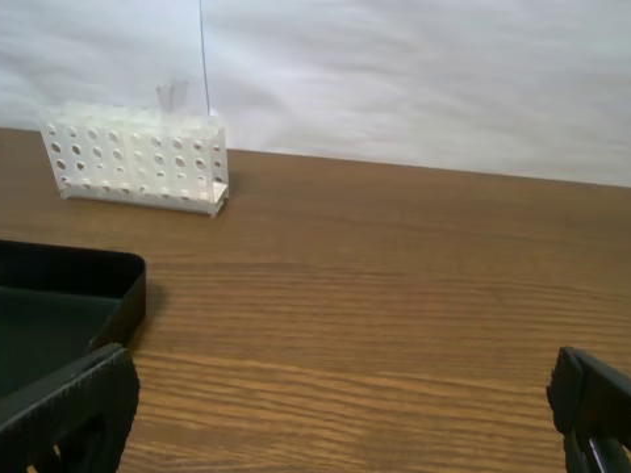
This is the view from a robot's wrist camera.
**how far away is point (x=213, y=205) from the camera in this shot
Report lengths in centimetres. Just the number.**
47

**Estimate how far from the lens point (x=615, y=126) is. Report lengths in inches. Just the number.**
22

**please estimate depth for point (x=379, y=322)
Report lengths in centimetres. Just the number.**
35

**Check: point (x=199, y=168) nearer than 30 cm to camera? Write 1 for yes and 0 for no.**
0

